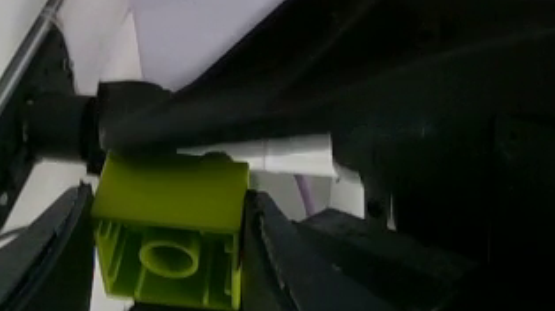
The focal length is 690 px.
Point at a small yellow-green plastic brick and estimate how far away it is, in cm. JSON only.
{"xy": [165, 211], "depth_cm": 14.1}
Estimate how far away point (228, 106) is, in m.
0.149
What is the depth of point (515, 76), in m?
0.132
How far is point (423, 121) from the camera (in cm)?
13.7
